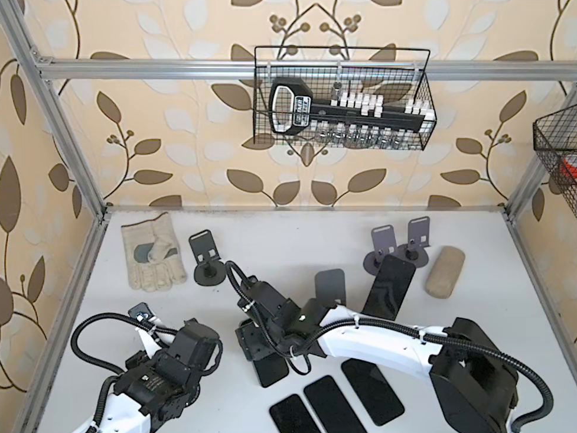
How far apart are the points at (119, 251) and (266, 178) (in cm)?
43.4
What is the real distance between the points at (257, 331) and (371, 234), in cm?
45.1
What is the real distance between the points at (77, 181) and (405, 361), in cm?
99.1
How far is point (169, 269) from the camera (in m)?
1.085
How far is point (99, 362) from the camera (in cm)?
66.1
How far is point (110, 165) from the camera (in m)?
1.157
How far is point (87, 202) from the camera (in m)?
1.218
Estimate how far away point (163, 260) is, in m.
1.099
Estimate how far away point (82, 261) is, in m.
1.181
